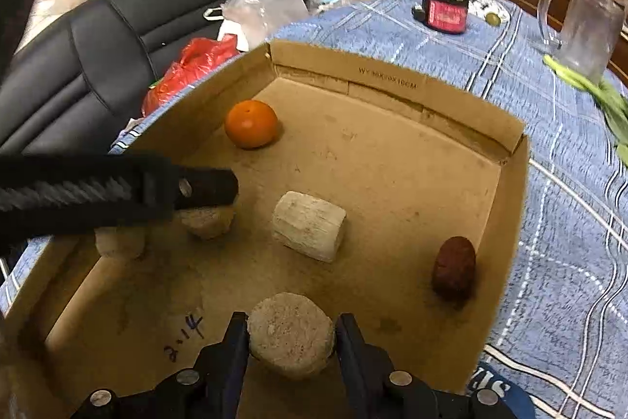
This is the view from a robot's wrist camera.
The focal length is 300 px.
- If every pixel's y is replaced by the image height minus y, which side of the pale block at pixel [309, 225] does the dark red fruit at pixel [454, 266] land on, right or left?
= right
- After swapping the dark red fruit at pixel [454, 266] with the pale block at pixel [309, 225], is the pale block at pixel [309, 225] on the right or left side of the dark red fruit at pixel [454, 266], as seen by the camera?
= right
